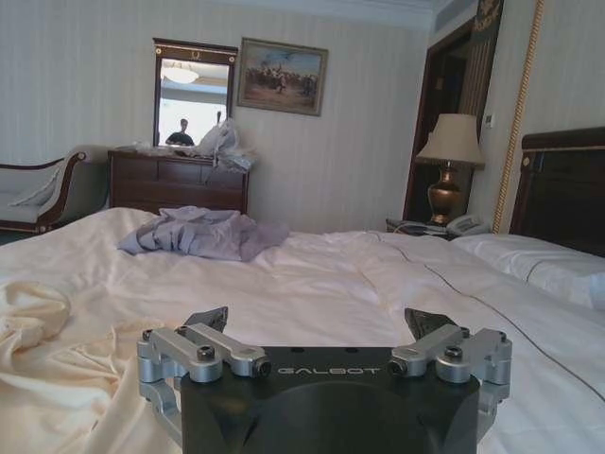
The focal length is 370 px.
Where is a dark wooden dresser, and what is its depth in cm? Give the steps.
Pixel: (149, 183)
Opposite edges: (110, 179), (247, 191)
Apparent span = √((247 − 110)² + (191 − 179)²) = 138 px
True span ≈ 113.1 cm
Depth = focal length × true span ÷ apparent span = 370 × 113.1 ÷ 138 = 303.2 cm
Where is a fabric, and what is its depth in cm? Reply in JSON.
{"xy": [190, 231], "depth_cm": 115.8}
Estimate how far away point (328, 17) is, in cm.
340.6
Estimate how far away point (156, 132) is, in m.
3.443
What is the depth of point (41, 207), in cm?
283.1
